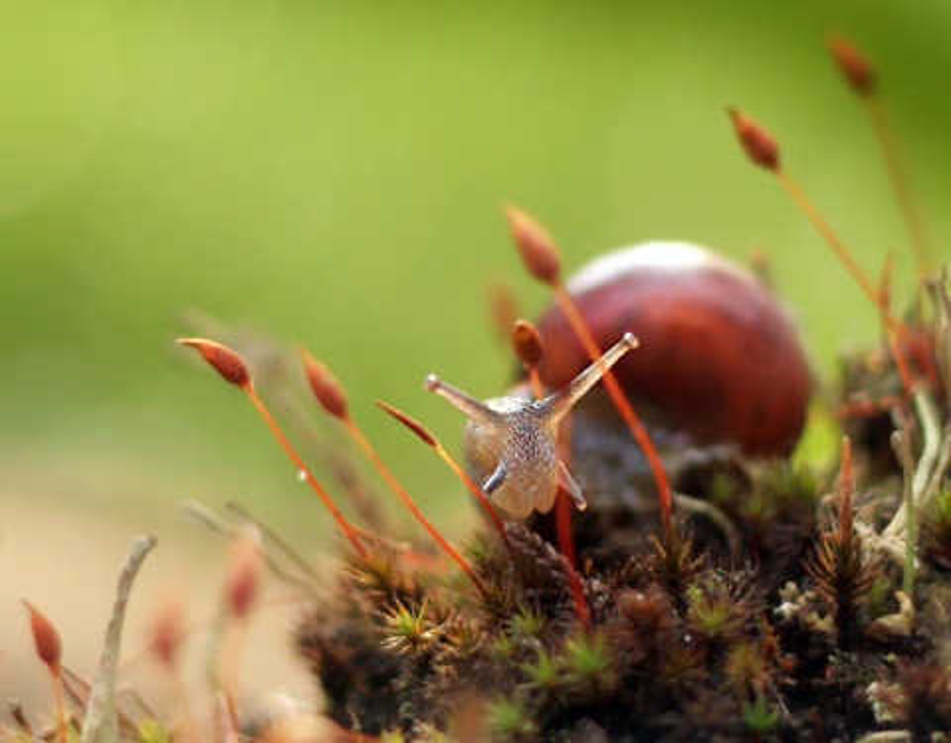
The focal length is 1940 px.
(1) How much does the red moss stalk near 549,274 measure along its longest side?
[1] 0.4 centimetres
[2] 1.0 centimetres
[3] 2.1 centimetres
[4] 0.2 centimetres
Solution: 3
